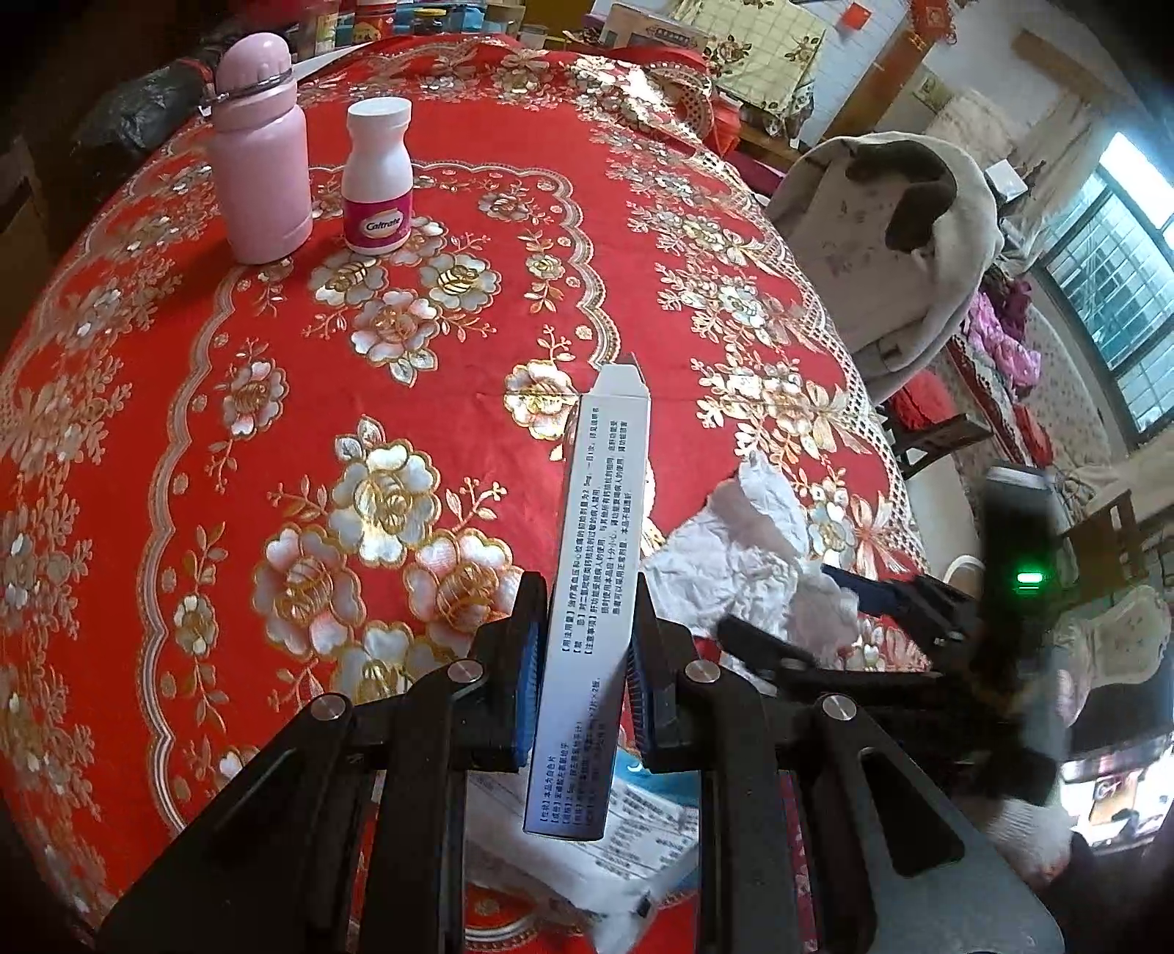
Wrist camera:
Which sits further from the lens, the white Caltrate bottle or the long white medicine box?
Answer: Between the long white medicine box and the white Caltrate bottle, the greater distance from the camera belongs to the white Caltrate bottle.
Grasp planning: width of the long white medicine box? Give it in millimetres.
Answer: The estimated width of the long white medicine box is 17 mm.
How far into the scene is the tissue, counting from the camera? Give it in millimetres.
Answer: The distance from the camera to the tissue comes out to 235 mm.
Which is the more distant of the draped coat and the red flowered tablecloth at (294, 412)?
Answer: Of the draped coat and the red flowered tablecloth, the one with the larger depth is the draped coat.
